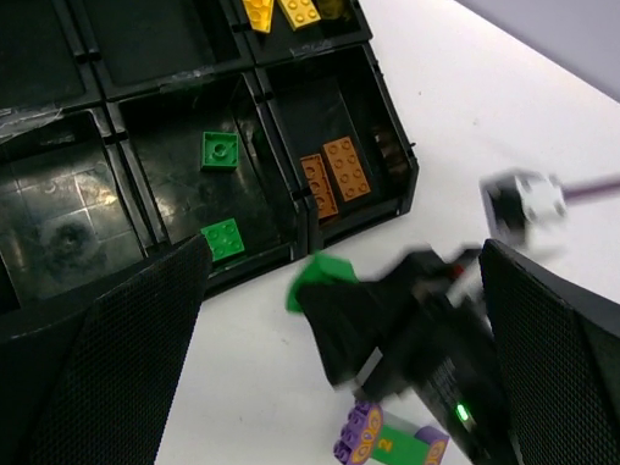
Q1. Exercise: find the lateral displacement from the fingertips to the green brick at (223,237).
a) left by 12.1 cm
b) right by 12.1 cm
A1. a)

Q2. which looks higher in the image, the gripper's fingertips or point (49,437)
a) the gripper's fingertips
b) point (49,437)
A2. a)

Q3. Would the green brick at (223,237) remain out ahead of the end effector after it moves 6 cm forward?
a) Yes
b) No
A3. a)

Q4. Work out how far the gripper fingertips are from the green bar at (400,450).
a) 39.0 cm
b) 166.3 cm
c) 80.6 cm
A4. a)

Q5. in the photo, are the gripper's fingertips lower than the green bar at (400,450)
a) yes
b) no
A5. b)

